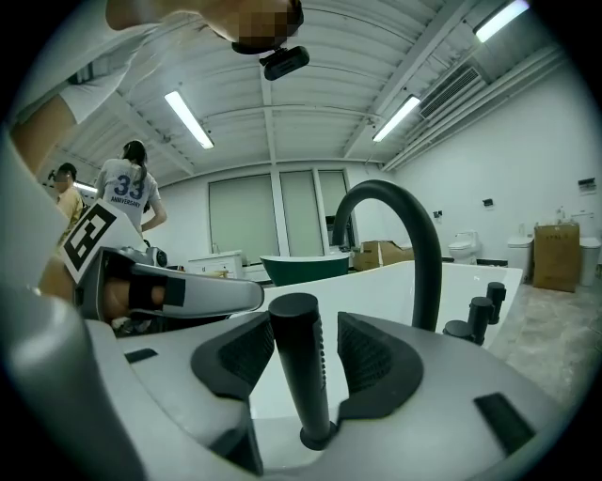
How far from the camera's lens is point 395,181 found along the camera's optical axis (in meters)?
3.462

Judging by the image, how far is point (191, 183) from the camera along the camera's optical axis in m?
2.865

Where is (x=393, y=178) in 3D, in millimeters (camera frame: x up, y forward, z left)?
(1788, 3476, -2616)

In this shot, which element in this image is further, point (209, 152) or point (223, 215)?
point (223, 215)

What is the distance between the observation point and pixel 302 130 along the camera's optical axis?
2288 millimetres

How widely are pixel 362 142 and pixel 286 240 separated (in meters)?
2.832

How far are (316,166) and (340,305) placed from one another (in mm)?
3342

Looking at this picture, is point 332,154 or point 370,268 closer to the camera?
point 370,268

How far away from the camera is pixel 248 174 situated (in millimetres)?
3080

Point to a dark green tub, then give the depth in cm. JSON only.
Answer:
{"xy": [301, 266], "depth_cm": 165.7}

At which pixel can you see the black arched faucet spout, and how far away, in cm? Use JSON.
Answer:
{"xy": [428, 249], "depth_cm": 9.6}

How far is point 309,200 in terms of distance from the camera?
3334 millimetres

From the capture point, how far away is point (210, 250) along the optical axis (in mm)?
2920

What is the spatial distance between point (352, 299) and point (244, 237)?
9.487 feet

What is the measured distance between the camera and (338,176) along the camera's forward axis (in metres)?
3.444

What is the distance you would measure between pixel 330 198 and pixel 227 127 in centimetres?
265.9

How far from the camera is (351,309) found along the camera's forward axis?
75.0 cm

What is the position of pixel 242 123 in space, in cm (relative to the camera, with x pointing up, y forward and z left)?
(195.4, 187.1, 100.6)

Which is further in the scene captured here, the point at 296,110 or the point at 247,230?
the point at 247,230
